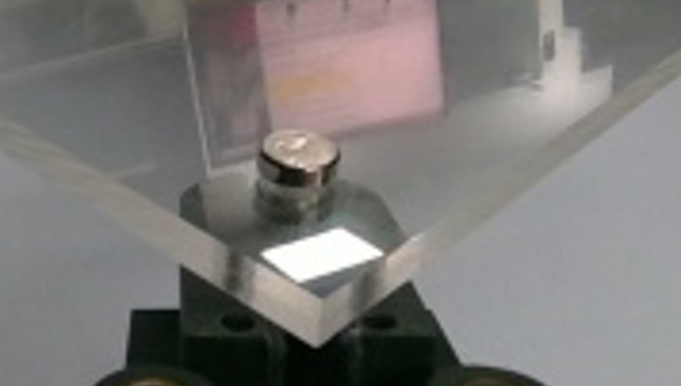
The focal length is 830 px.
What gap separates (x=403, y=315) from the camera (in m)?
0.083

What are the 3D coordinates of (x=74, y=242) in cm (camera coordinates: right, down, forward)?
(-5.5, 1.0, 16.5)

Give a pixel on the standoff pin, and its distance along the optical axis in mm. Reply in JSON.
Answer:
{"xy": [300, 166], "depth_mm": 90}

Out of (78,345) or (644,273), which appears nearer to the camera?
(78,345)

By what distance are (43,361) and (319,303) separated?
0.087 m

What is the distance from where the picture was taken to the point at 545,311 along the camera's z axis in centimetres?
20.3

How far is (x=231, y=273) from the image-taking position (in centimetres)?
8.1

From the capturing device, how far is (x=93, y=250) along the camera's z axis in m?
0.166

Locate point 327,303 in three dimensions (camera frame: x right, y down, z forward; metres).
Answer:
(-0.002, 0.010, 0.078)

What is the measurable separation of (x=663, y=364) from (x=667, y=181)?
0.073 m

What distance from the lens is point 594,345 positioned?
7.92 inches

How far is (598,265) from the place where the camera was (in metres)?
0.222

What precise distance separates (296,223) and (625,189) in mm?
183

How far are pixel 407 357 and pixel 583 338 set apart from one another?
13.2 cm

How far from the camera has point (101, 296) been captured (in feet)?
0.522

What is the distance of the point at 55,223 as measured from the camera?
16.7 centimetres
